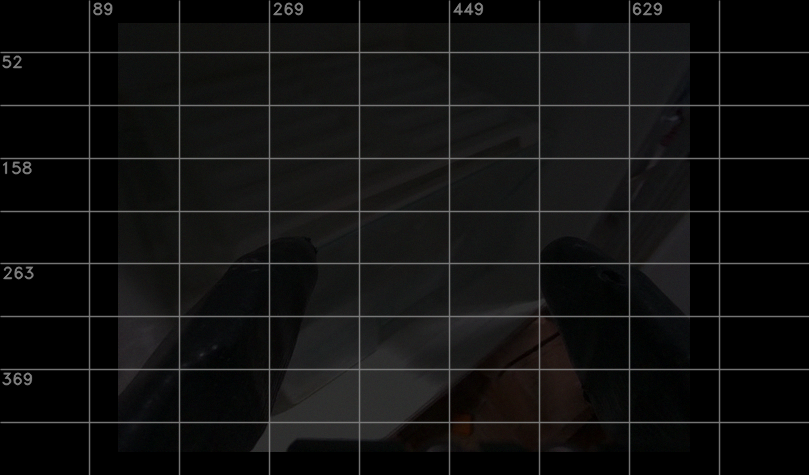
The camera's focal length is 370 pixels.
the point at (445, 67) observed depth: 46.5 centimeters
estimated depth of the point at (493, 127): 33.6 centimeters
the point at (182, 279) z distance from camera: 21.9 centimeters
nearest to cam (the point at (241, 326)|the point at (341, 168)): The point at (241, 326)
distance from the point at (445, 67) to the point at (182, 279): 39.4 centimeters
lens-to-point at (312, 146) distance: 29.0 centimeters
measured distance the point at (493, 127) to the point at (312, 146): 16.6 centimeters
